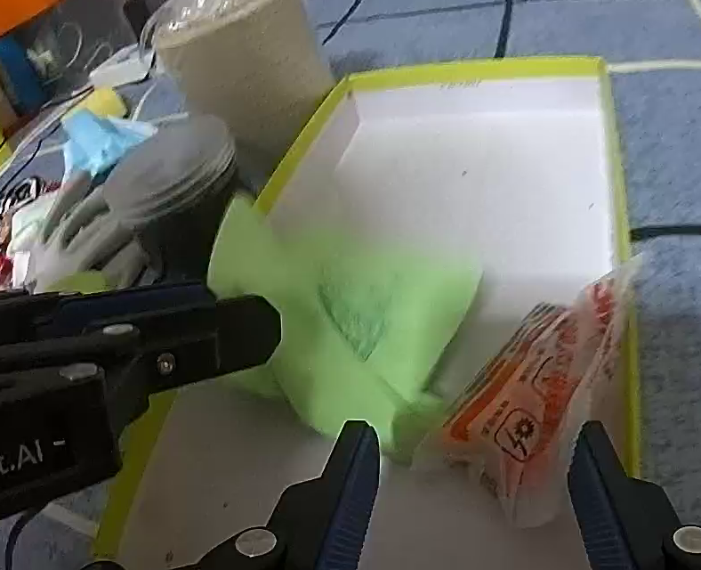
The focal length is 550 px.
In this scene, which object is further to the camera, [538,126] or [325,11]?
[325,11]

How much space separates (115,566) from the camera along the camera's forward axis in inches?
2.88

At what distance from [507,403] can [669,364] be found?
67mm

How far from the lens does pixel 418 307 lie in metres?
0.190

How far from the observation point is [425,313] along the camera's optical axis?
0.188 m

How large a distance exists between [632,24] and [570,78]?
0.475 feet

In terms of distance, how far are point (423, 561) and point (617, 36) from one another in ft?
1.186

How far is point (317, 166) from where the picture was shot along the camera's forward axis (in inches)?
11.16

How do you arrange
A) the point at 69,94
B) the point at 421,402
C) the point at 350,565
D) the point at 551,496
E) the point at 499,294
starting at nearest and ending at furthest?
the point at 350,565 → the point at 551,496 → the point at 421,402 → the point at 499,294 → the point at 69,94

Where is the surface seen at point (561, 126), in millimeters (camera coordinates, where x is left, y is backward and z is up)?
(-109, -266, 85)

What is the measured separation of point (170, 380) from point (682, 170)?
229 millimetres

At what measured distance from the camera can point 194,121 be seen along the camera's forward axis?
26.5 cm

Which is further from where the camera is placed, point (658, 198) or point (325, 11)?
point (325, 11)

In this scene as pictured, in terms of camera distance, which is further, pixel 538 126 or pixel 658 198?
pixel 538 126

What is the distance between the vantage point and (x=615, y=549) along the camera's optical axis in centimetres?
7.3

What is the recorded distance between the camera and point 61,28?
67.6cm

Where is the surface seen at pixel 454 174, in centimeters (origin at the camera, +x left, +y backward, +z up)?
(-5.0, -26.4, 5.5)

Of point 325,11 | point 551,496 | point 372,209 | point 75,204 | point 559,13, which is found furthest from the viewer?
point 325,11

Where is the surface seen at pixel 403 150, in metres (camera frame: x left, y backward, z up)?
(-0.027, -0.291, 0.073)

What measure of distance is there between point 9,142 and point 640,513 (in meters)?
0.817

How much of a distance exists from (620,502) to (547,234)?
0.155 m

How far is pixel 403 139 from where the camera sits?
29.9 centimetres

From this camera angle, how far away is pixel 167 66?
0.898 ft
